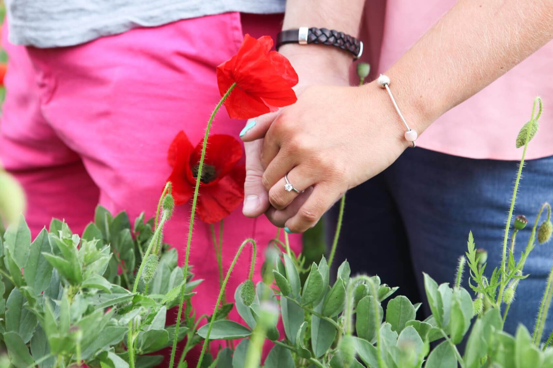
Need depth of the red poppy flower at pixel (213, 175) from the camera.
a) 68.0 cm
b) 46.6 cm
a
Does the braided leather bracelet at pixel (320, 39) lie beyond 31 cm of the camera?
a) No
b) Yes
b
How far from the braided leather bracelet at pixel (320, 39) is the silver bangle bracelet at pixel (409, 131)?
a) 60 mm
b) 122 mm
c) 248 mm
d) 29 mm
b
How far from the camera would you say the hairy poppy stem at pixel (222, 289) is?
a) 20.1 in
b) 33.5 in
a
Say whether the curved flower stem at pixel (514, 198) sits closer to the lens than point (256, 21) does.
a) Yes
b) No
a
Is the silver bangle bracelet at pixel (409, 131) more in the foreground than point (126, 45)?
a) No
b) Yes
b
